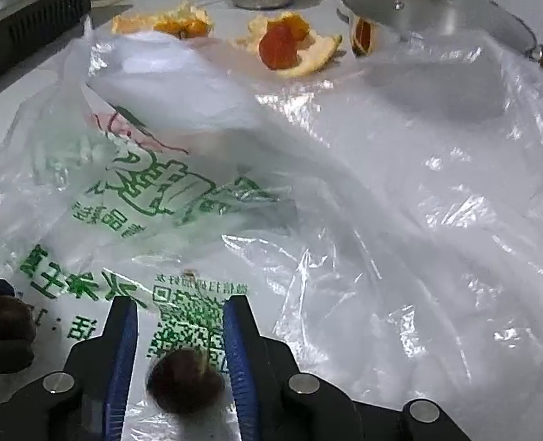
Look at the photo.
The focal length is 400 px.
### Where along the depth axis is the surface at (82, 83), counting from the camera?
Approx. 16.5 cm

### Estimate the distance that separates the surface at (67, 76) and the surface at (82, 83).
Approx. 1.2 cm

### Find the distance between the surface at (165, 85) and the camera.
Approx. 15.9 cm

